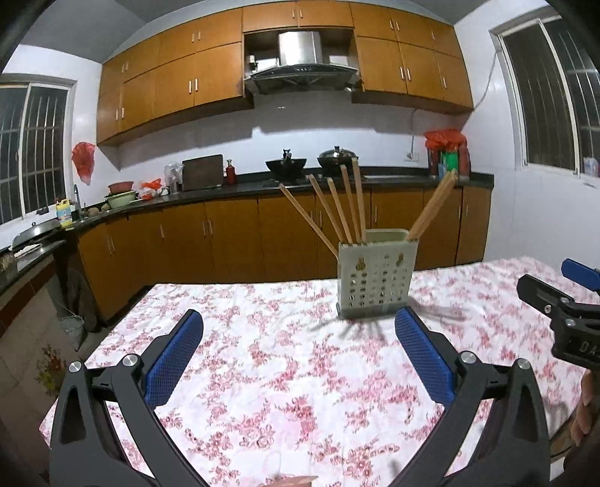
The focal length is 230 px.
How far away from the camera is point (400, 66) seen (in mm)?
1334

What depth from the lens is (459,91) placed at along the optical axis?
135.6 cm

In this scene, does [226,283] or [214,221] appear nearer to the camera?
[214,221]

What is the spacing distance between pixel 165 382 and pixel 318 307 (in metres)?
0.39

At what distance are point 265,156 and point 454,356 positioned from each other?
2.07 meters

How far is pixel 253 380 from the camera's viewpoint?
0.888 feet

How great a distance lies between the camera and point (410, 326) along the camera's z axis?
9.7 cm

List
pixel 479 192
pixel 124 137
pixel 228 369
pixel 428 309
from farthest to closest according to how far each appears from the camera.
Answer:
pixel 124 137 → pixel 479 192 → pixel 428 309 → pixel 228 369

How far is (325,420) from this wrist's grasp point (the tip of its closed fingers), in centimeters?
18.7

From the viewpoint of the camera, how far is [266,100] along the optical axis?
5.835 ft

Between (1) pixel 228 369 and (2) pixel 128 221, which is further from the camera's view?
(2) pixel 128 221

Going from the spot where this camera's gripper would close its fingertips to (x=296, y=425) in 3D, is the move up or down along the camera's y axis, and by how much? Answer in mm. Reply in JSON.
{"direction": "down", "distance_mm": 171}

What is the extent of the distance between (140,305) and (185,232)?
1.23 metres

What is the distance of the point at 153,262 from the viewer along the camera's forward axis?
5.388ft

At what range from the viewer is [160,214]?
1.52 metres

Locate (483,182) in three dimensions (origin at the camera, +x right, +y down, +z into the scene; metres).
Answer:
(1.556, -0.509, 1.443)

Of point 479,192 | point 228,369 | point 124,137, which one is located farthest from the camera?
point 124,137

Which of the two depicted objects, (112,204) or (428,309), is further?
(112,204)

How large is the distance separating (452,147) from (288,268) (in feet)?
5.91

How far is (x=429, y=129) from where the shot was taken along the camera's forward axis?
1.82 metres

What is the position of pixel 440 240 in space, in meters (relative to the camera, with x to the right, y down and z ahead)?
(1.112, -0.020, 1.580)

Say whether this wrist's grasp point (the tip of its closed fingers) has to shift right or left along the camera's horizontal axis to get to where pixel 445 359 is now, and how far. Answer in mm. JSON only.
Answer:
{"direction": "right", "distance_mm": 56}

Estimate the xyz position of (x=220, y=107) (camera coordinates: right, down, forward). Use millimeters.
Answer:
(-661, -1136, 1613)

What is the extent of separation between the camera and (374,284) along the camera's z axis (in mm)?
369

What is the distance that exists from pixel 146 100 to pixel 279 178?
1.43m

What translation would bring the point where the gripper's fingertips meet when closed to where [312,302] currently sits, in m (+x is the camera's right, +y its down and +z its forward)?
(0.026, 0.084, 0.322)

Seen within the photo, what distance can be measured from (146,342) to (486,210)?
2265 millimetres
